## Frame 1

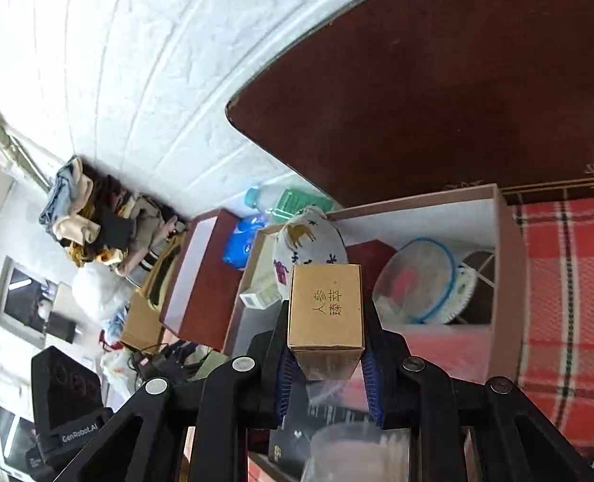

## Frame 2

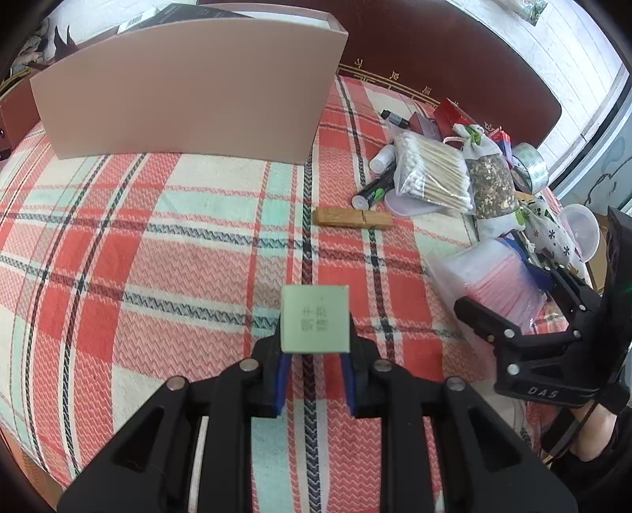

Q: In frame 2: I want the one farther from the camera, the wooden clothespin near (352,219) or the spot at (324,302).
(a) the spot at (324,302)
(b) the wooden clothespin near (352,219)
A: (b)
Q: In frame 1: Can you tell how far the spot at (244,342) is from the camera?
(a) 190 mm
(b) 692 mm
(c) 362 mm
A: (c)
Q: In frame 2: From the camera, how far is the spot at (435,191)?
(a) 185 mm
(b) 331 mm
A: (a)
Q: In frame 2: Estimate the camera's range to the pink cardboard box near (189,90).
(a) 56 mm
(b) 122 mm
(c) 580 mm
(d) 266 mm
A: (b)
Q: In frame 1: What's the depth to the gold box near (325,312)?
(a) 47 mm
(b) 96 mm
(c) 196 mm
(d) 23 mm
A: (b)
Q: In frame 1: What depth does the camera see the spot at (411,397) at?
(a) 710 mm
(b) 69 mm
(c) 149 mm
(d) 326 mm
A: (b)
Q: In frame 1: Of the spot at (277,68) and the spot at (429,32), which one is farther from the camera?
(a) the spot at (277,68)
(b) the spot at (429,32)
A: (a)
